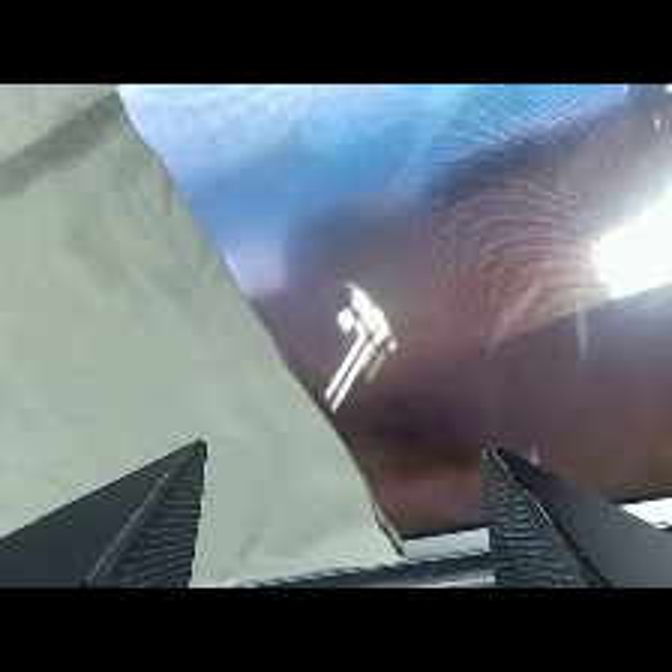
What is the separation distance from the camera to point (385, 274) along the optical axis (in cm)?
25.6

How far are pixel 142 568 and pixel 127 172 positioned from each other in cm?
17.5

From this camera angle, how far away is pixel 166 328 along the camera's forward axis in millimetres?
295

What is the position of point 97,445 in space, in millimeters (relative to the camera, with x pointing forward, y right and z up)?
(340, -97, -36)

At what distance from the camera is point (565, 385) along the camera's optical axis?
0.26 metres

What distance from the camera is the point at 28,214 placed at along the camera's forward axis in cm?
28.7

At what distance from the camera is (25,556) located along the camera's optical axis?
11.0 centimetres

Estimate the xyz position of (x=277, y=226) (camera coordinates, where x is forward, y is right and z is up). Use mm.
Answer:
(258, -6, 55)

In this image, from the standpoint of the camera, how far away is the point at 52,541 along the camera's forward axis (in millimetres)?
116

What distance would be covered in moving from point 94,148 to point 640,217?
0.20 meters

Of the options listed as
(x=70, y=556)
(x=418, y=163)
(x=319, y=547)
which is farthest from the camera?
(x=319, y=547)

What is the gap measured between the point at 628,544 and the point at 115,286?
0.751 ft

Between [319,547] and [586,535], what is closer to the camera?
[586,535]

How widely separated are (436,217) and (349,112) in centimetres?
4.6

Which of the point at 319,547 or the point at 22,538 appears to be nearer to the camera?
the point at 22,538

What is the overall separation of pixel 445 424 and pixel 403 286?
62mm

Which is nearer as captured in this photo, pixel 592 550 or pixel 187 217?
pixel 592 550

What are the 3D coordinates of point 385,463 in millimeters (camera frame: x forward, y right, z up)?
(297, 40, -39)

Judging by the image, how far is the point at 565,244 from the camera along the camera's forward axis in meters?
0.23

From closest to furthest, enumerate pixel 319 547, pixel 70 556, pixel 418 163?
pixel 70 556, pixel 418 163, pixel 319 547

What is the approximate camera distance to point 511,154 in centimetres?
22.4

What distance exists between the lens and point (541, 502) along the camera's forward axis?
0.14m

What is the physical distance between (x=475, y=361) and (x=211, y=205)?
0.384 feet
